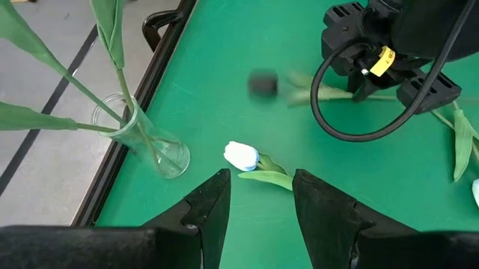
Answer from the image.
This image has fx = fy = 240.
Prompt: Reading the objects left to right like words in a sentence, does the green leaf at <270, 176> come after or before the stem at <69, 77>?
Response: after

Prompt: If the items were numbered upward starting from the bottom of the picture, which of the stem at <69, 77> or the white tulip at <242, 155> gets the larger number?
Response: the stem

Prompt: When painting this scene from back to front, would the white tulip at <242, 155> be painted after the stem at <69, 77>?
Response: no

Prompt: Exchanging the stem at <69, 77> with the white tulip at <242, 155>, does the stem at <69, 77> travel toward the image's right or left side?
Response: right

